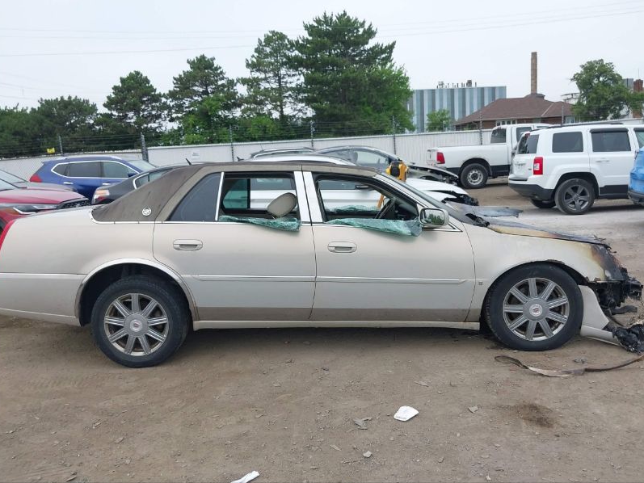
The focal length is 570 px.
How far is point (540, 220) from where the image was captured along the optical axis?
11271mm

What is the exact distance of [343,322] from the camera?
4598mm

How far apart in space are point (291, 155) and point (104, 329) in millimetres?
6884

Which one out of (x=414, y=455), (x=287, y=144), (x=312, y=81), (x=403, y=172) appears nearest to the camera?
(x=414, y=455)

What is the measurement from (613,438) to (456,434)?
35.3 inches

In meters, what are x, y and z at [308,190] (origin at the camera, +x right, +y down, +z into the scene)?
(-0.11, -0.42, 4.65)

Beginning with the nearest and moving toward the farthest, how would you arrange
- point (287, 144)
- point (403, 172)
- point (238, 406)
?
point (238, 406) → point (403, 172) → point (287, 144)

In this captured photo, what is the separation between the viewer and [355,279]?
14.6 feet

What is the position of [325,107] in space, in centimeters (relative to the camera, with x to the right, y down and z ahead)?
(21, -878, 3749)

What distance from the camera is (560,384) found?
402 cm

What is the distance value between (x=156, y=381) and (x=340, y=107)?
3526 cm

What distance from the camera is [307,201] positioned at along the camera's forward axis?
4.62 meters

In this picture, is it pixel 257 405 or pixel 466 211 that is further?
pixel 466 211

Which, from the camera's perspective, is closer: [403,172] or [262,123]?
[403,172]

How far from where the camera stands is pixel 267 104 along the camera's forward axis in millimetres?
42018

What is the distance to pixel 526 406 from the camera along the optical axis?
3725 mm

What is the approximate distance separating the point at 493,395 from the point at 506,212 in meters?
2.29

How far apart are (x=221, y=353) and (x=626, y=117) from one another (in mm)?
34756

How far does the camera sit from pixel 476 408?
147 inches

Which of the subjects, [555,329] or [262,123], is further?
[262,123]

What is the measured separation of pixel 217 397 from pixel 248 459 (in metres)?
0.85

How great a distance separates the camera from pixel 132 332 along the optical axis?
14.8ft

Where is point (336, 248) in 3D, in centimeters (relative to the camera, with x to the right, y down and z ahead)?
(11, 5, 445)
